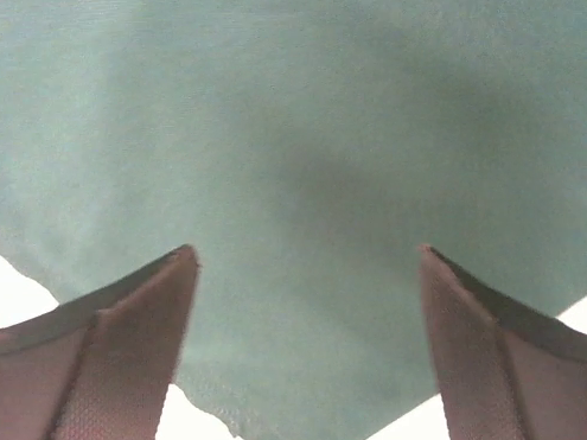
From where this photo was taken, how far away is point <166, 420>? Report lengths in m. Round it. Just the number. 0.37
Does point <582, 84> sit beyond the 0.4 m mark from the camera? No.
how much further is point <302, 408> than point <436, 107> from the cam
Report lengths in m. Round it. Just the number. 0.12
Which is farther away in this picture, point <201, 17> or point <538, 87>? point <201, 17>
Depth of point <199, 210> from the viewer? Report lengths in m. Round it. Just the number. 0.24
